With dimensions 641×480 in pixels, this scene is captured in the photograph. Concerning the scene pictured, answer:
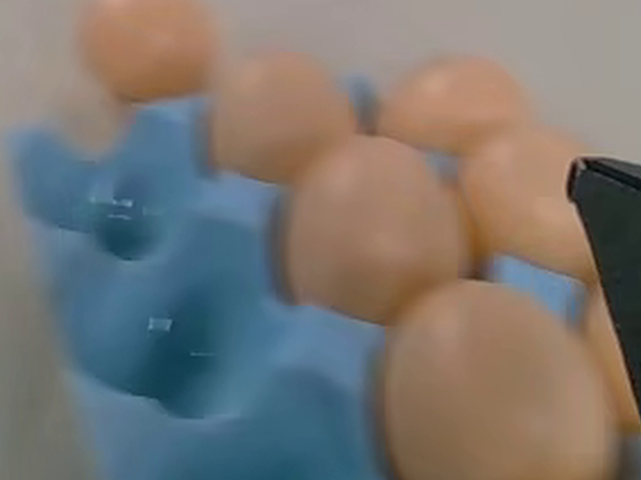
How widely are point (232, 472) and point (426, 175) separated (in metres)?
0.077

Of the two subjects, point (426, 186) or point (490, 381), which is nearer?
point (490, 381)

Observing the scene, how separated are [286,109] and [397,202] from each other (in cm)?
4.5

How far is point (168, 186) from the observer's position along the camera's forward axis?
22.5 cm

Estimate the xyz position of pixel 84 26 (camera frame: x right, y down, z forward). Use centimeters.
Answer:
(-7.6, -6.9, 27.8)

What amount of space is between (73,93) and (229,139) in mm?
89

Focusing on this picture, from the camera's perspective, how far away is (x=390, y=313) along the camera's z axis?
0.189 meters

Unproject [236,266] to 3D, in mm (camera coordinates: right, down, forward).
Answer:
(-19, 5, 201)

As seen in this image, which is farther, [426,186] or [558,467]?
[426,186]

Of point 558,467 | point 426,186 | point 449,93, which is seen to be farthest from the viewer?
point 449,93

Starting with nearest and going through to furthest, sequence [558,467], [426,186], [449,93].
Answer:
[558,467], [426,186], [449,93]

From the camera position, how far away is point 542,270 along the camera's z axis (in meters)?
0.198

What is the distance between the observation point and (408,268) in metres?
0.190

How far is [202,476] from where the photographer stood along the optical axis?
6.35 inches

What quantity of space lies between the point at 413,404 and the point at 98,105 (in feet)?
0.541

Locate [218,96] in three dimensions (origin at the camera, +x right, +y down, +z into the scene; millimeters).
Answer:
(-27, -38, 233)

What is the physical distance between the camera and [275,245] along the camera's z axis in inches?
7.92

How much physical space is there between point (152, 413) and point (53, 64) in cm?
17.4

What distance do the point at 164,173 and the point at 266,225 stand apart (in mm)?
39

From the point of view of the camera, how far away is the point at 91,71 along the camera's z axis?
0.981 feet

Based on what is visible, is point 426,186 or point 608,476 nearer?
point 608,476

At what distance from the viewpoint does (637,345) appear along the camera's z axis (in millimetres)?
95

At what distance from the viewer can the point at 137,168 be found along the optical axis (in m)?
0.229
